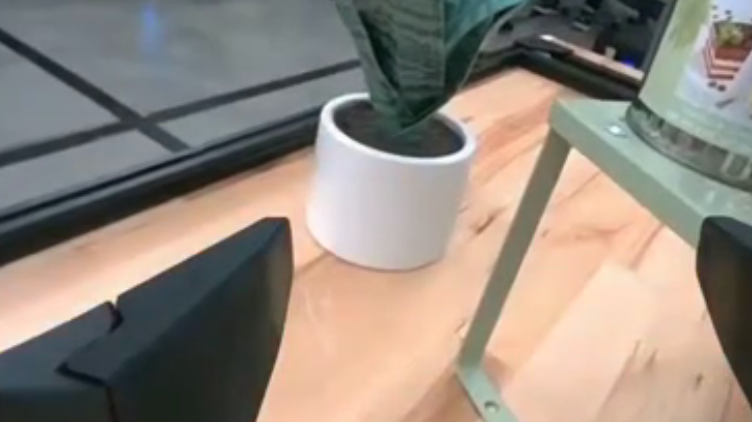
(1) how far r the fingers from the candle jar located at <746, 27>
Give it in millimeters.
Solution: approximately 142 millimeters
